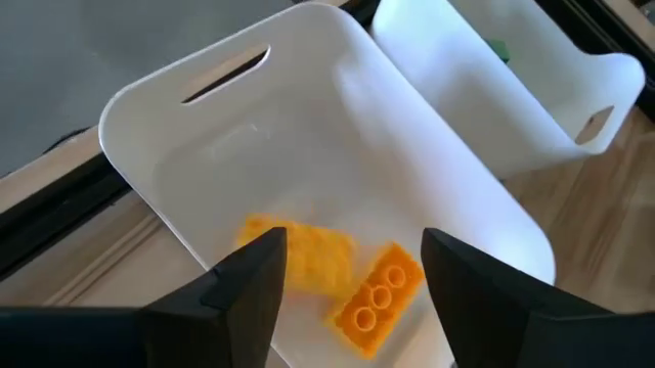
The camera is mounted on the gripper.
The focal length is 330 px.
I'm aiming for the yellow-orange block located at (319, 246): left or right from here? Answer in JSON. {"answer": "left"}
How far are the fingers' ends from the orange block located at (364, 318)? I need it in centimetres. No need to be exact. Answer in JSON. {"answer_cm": 10}
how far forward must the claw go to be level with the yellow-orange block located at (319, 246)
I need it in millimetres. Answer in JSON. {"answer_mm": 70}
